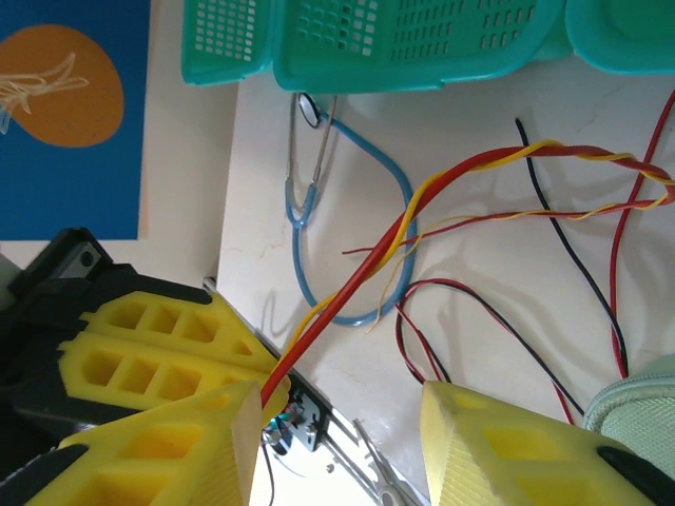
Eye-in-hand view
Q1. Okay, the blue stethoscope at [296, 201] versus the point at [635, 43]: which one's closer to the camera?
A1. That's the point at [635, 43].

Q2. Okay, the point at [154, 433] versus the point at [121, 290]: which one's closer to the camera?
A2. That's the point at [154, 433].

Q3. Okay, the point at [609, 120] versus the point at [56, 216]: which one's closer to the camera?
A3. That's the point at [609, 120].

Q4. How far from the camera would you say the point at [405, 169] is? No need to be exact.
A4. Close to 0.40 m.

